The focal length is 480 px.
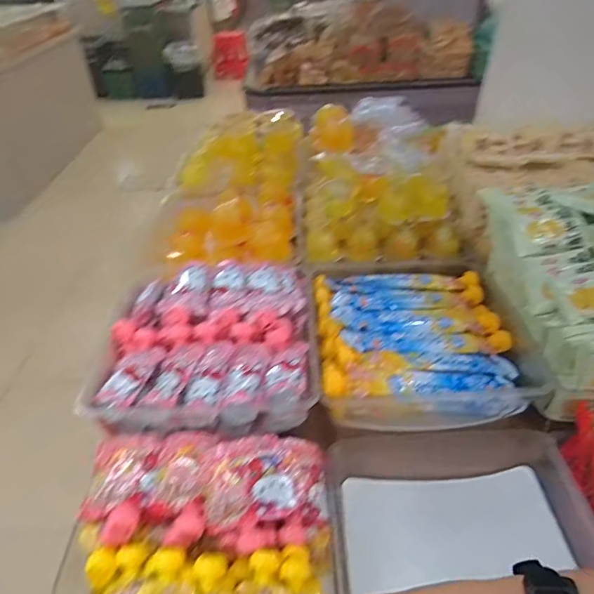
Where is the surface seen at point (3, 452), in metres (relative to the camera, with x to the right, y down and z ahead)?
(-0.990, 0.524, 1.613)

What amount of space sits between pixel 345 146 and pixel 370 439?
63.1 centimetres

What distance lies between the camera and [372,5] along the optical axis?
2.24 m

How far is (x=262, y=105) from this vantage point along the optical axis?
2.69 meters

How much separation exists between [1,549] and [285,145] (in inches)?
57.13

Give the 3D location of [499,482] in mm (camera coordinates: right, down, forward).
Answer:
(277, 254, 655)

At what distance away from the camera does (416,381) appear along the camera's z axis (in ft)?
2.03

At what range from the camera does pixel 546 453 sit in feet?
2.13

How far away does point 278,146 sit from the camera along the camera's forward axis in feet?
3.83

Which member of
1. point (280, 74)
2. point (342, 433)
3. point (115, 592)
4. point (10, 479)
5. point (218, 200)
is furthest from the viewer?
point (280, 74)

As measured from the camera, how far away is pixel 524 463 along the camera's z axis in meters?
0.67

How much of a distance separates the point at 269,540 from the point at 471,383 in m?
0.32

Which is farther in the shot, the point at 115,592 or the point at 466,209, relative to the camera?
the point at 466,209

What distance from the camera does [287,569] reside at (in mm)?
520

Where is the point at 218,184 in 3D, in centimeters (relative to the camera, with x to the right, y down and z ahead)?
(-19.3, -27.7, 117.8)

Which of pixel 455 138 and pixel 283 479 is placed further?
pixel 455 138

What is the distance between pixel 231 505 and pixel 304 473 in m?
0.10

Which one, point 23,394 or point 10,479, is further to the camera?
point 23,394

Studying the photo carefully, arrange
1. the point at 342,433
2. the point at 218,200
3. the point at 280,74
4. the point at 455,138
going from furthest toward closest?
the point at 280,74 > the point at 218,200 > the point at 455,138 > the point at 342,433

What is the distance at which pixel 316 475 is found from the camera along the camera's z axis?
60.2 centimetres

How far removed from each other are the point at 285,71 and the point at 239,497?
2.46m

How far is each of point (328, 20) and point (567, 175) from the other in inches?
80.81

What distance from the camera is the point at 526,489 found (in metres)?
0.64
